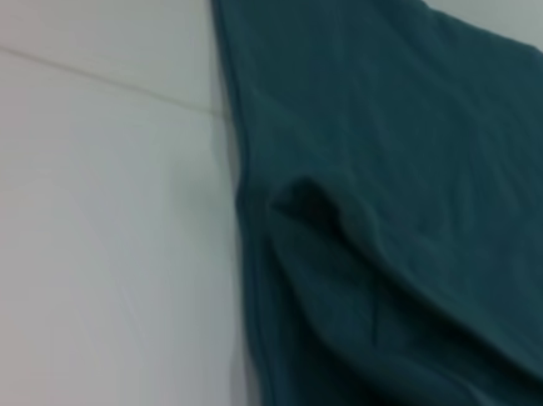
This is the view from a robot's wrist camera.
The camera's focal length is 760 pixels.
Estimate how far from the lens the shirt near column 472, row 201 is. 38.3 cm
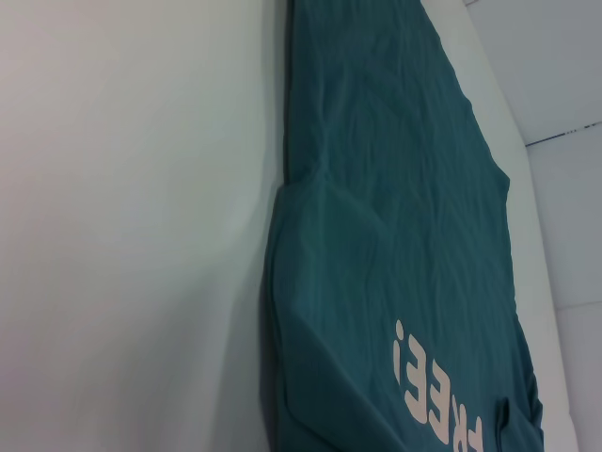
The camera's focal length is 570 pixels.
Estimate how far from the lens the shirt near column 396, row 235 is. 41.7 cm
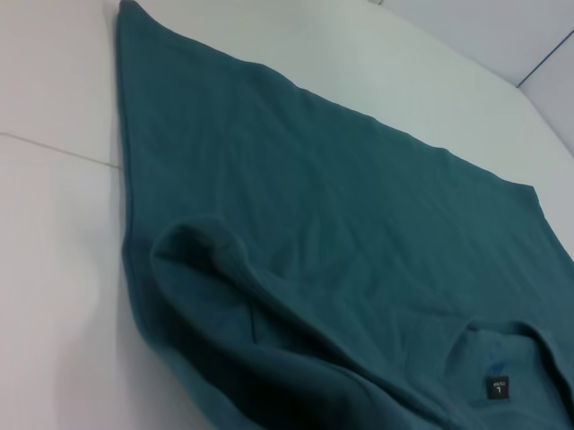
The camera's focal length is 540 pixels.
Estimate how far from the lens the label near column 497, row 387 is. 37.3 cm
